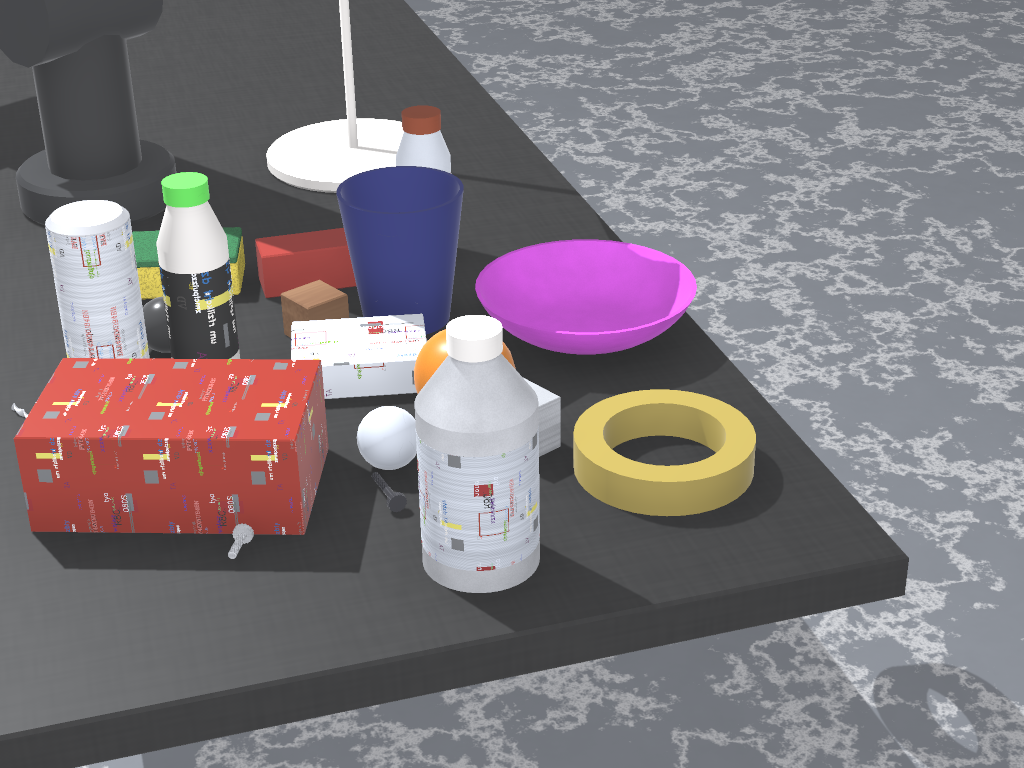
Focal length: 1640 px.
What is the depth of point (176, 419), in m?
0.952
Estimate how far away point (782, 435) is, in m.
1.052
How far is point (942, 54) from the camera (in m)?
3.957
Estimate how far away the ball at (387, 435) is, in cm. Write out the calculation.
True size ≈ 3.9 cm
Opposite edges: (387, 406), (387, 469)
Size in the image = 469 − 406 = 63 px
Distance from the camera = focal length × true size ÷ size in the image = 1640 × 3.9 ÷ 63 = 101.5 cm
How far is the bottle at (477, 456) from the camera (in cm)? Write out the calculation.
True size ≈ 15.6 cm
Opposite edges: (475, 315), (479, 592)
Size in the image = √((479 − 475)² + (592 − 315)²) = 277 px
Distance from the camera = focal length × true size ÷ size in the image = 1640 × 15.6 ÷ 277 = 92.4 cm
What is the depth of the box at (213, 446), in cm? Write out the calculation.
True size ≈ 19.0 cm
Opposite edges: (15, 445), (328, 447)
Size in the image = √((328 − 15)² + (447 − 445)²) = 313 px
Distance from the camera = focal length × true size ÷ size in the image = 1640 × 19.0 ÷ 313 = 99.6 cm
